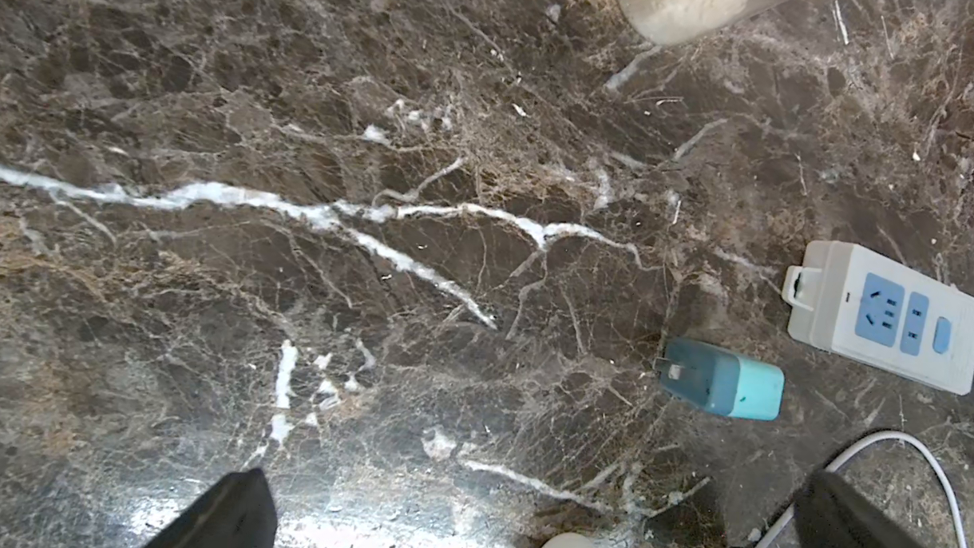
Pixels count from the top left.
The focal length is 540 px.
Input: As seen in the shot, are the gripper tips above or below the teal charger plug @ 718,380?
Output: Below
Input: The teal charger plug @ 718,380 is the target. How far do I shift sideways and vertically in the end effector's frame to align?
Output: Right 9.0cm and down 9.9cm
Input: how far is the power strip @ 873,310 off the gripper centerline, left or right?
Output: Right 19.7cm
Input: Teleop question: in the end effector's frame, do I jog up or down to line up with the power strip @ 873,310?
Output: Down
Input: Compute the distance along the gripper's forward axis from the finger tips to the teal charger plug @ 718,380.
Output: About 12.8cm
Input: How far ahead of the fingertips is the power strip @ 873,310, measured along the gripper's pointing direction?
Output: About 18.4cm
